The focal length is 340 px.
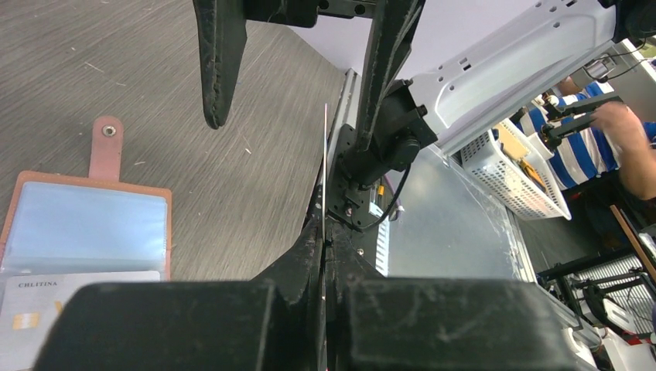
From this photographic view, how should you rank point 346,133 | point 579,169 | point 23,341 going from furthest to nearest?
point 579,169
point 346,133
point 23,341

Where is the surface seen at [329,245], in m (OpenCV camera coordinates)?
(0.000, 0.019, 0.110)

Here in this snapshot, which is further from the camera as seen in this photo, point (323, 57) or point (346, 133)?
point (323, 57)

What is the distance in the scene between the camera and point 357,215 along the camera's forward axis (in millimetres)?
450

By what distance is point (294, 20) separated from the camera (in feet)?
0.598

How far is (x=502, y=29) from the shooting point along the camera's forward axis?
360 millimetres

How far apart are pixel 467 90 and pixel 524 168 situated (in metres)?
0.670

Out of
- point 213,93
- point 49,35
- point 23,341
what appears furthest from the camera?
point 49,35

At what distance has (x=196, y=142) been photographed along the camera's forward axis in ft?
1.172

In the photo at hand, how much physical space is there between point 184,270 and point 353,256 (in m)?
0.228

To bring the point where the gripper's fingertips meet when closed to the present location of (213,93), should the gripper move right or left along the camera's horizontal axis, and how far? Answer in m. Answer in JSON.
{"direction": "left", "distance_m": 0.044}

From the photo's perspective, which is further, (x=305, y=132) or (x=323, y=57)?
(x=323, y=57)

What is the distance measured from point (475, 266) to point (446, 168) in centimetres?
24.2

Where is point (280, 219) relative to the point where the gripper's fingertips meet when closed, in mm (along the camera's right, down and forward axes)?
(-51, 18, 226)

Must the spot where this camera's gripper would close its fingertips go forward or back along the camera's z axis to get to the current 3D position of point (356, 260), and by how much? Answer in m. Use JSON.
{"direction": "back", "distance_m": 0.054}

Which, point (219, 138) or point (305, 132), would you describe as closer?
point (219, 138)

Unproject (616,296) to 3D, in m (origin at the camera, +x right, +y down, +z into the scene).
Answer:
(1.775, 0.667, 2.028)

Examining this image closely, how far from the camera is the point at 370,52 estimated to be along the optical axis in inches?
5.54

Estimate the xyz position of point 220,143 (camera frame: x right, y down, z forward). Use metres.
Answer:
(-0.122, -0.050, 0.378)

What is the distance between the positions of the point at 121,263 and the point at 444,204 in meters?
0.562

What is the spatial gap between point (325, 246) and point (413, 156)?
0.327 m

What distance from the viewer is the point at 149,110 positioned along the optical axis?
0.341 meters

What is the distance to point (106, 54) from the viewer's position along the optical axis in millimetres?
342

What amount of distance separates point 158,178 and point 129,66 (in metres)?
0.142

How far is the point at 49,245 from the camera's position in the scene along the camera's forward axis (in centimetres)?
22.3

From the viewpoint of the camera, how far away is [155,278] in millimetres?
251

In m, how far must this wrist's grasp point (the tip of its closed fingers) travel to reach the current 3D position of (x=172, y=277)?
0.183
